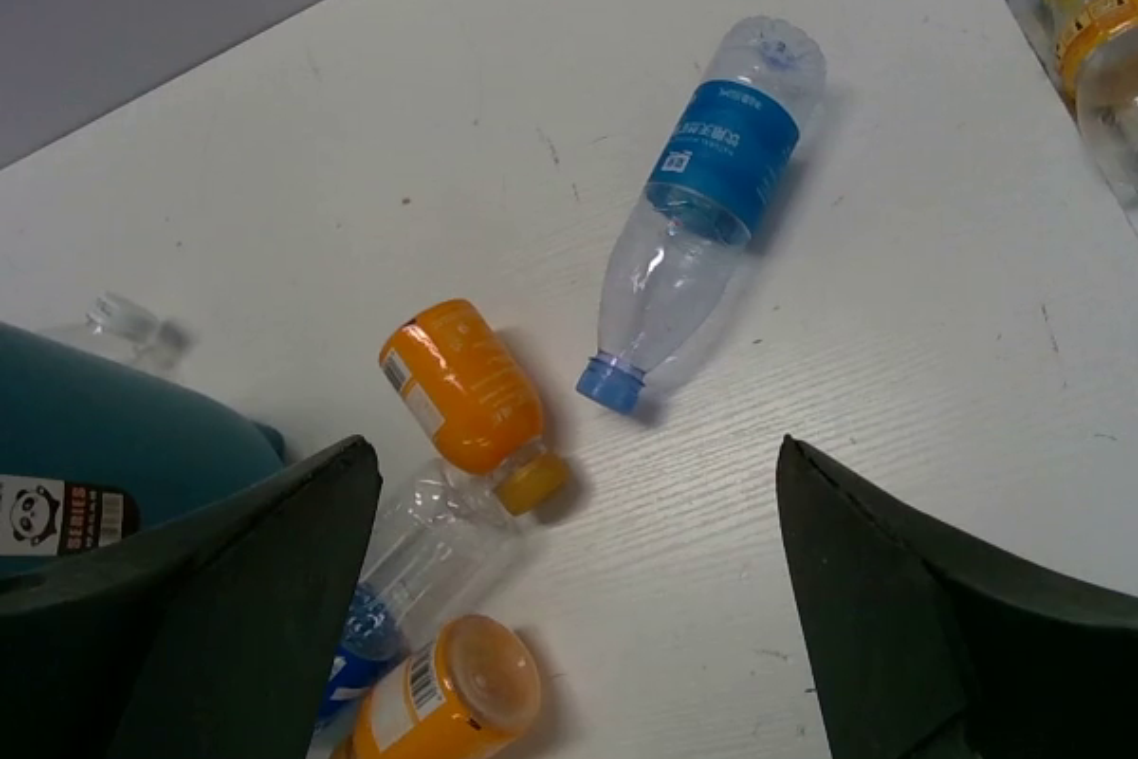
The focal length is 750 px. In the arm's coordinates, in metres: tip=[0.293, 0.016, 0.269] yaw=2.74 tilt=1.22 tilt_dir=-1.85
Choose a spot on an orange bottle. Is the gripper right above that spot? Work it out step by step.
Orange bottle: at (444, 361)
Going straight down, the gripper lands at: (765, 554)
Offset right in the picture ≈ -0.150 m
Offset up in the picture ≈ 0.096 m
Picture right, in the arm's axes = (cos(yaw), sin(yaw)) = (cos(2.74), sin(2.74)) = (-0.920, 0.391)
Picture up, in the arm's axes = (-sin(yaw), cos(yaw)) = (-0.391, -0.920)
Move = offset right * picture right + offset up * picture up = -0.150 * (-0.920, 0.391) + 0.096 * (-0.391, -0.920) = (0.100, -0.147) m
New position = tip + move = (0.293, 0.016) + (0.100, -0.147) = (0.393, -0.131) m
Distance to move = sqrt(0.100^2 + (-0.147)^2) = 0.178 m
Lined up (within 0.02 m)? 0.178 >= 0.02, so no
